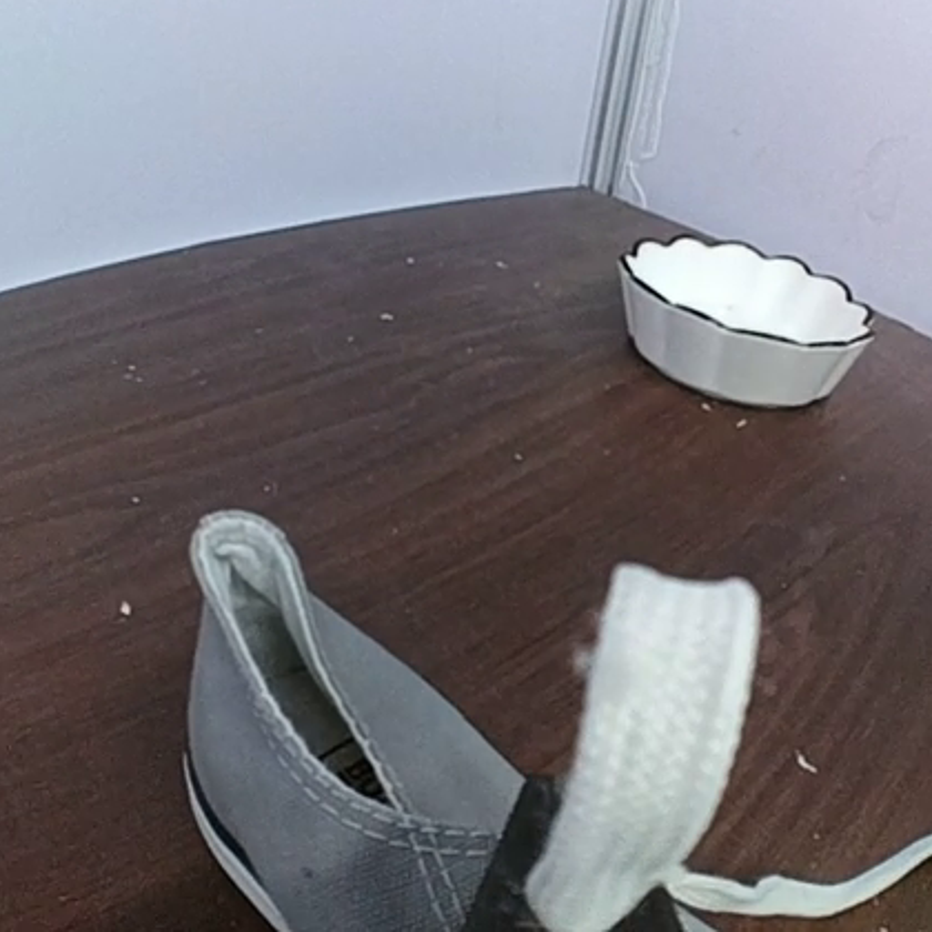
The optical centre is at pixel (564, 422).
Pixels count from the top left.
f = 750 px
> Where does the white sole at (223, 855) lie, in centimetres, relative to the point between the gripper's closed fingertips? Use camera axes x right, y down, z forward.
(-7.2, 3.7, 3.4)
